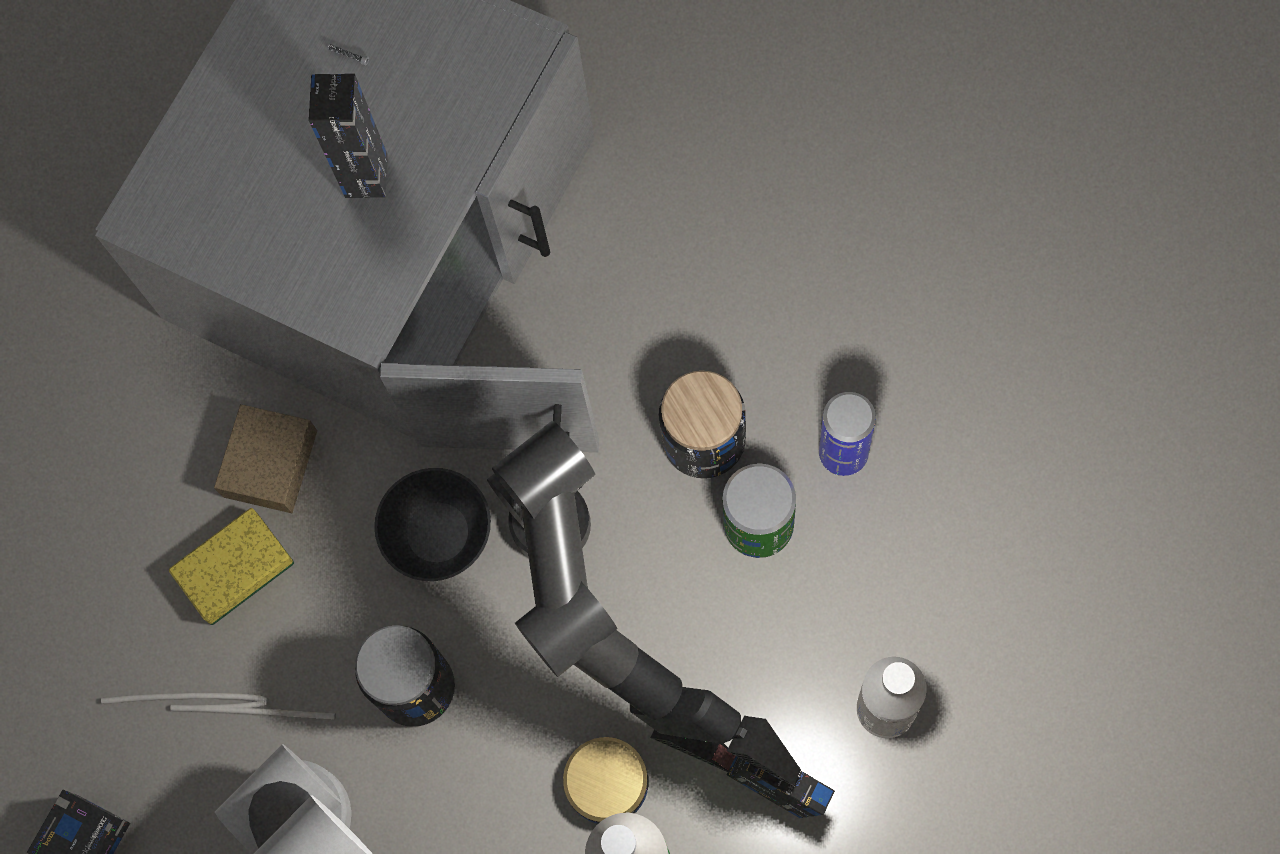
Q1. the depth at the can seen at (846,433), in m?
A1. 2.0m

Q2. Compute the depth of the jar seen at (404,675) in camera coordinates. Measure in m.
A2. 2.0m

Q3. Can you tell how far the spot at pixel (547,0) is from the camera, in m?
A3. 2.3m

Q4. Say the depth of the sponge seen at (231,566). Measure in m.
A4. 2.1m

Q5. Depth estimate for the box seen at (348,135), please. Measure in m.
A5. 1.9m

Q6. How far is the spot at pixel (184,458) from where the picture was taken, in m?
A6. 2.2m

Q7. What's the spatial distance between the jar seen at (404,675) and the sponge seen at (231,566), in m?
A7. 0.3m

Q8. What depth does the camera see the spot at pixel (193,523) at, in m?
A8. 2.2m

